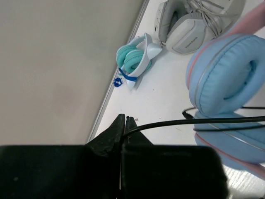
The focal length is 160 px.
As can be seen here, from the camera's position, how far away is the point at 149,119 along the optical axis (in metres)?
0.510

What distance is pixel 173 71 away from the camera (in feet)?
1.551

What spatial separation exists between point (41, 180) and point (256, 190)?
1.355ft

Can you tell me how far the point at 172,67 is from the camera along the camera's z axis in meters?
0.478

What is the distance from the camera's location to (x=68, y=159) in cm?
3.2

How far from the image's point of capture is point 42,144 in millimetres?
620

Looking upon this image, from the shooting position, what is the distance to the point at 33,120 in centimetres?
55.8

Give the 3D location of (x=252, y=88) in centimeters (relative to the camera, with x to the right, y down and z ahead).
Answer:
(13.2, -1.4, 17.7)

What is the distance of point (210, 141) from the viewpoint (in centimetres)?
19.5

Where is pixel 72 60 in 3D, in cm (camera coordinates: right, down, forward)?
(-20.4, -13.7, 55.3)

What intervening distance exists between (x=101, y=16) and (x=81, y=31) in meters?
0.090

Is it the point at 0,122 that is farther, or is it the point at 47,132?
the point at 47,132

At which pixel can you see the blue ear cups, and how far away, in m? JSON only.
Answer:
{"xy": [226, 79], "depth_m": 0.148}

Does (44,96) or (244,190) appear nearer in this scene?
(244,190)

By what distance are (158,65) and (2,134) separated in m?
0.545

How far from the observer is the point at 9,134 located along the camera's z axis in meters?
0.528

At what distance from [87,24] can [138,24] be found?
19.5 cm

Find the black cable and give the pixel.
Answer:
(190,121)

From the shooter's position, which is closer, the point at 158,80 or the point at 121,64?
the point at 158,80
